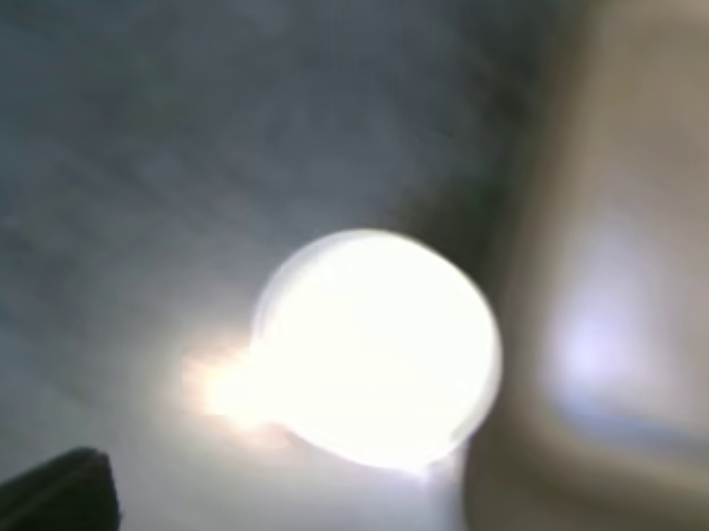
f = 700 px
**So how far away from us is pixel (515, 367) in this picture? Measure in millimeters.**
309 mm.

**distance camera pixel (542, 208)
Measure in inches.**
12 in.

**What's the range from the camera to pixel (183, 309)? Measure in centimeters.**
35 cm.

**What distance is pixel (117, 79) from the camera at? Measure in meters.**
0.35 m.

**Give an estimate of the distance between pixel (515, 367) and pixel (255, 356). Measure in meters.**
0.12 m.

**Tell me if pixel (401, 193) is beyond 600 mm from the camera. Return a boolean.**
False

